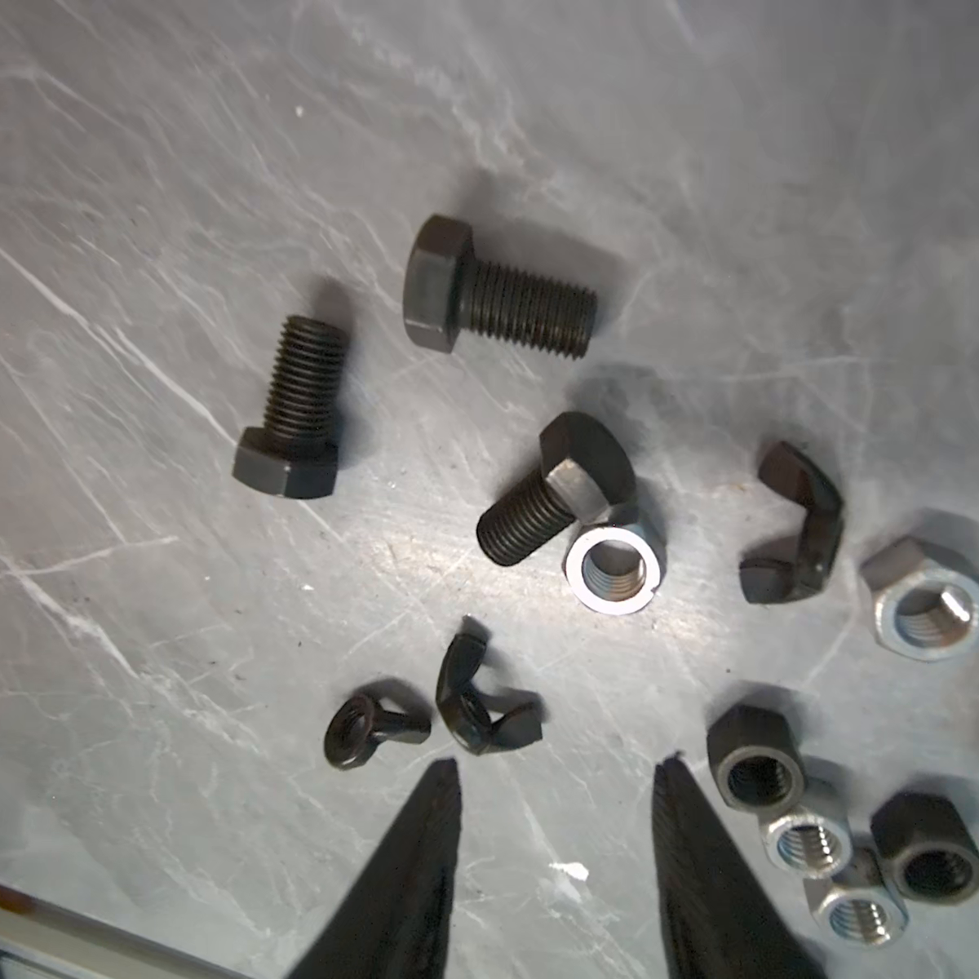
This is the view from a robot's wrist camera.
**Sharing only one half of the picture, left or right, which half would mostly leave out the silver nut seen at (924, 586)?
A) left B) right**
A) left

**Which way should the gripper move sideways to bump into the black hex nut seen at (924, 844), right or left, from the camera's view?
A) right B) left**
A) right

**Which of the black hex nut seen at (924, 844) or the silver nut seen at (924, 586) would a wiper moving upward from the image's bottom border reach sooner?
A) the black hex nut B) the silver nut**
A) the black hex nut

